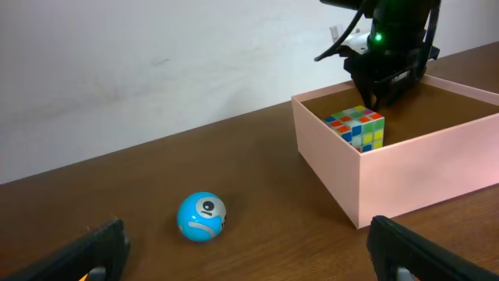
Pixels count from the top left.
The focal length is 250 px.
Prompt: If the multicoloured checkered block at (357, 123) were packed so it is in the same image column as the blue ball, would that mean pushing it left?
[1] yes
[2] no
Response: [1] yes

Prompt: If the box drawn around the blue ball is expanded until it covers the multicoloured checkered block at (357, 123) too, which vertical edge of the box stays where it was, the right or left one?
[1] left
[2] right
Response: [1] left

